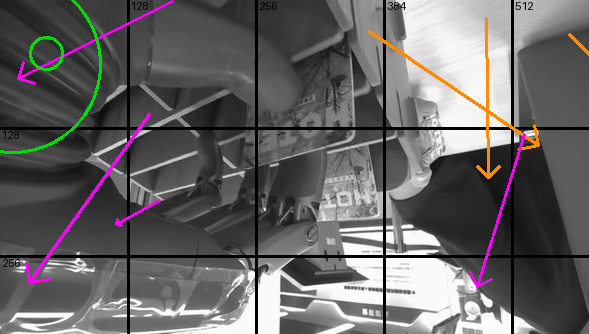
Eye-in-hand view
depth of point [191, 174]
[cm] 28 centimetres.
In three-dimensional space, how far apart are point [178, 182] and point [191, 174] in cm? 2 centimetres.
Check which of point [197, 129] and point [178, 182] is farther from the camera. Point [178, 182].
